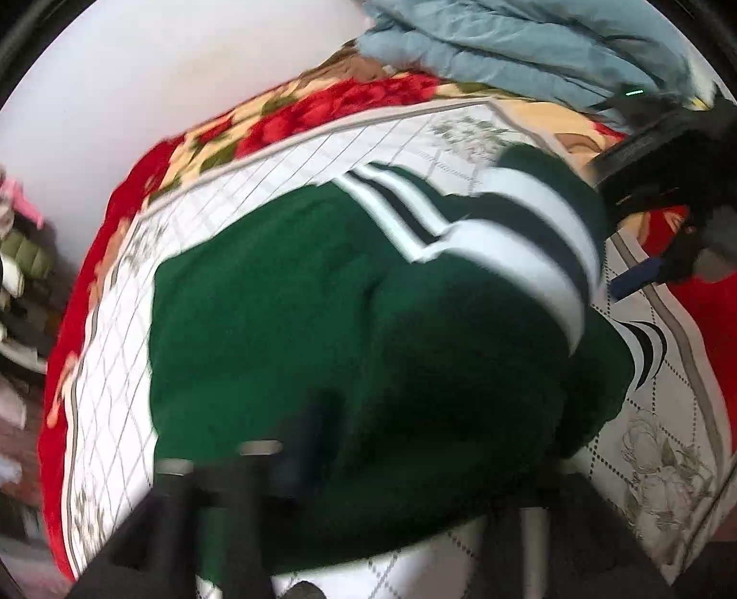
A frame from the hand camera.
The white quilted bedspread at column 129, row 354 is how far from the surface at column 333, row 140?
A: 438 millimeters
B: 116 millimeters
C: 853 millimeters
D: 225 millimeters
A
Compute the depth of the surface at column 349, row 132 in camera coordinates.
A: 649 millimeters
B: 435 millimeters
B
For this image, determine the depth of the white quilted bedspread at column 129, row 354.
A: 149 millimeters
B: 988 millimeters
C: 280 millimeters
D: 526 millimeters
C
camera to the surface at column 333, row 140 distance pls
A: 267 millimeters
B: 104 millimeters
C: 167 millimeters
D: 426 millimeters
D
